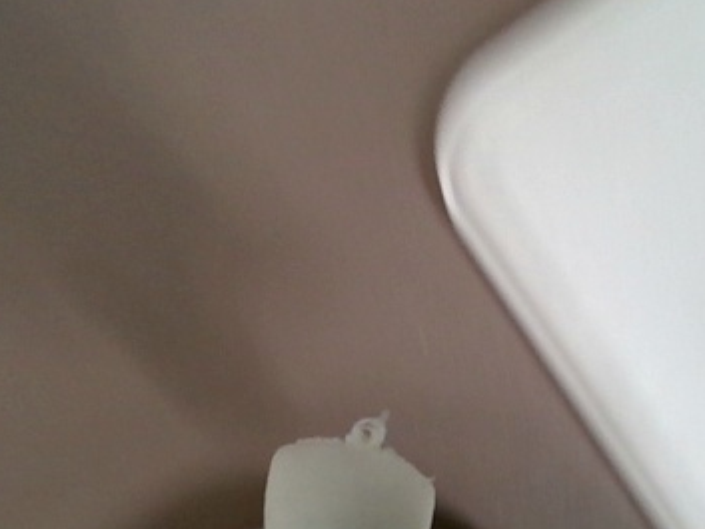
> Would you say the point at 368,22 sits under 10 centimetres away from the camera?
No.
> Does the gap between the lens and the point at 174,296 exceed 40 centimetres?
No.
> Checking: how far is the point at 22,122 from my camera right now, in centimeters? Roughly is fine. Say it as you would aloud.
Twenty-four centimetres.
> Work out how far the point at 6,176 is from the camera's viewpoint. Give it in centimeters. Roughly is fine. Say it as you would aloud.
Twenty-four centimetres.
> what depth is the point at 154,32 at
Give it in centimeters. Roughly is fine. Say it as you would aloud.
Twenty-four centimetres.
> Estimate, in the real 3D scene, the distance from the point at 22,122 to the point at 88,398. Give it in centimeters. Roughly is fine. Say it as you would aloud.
Nine centimetres.
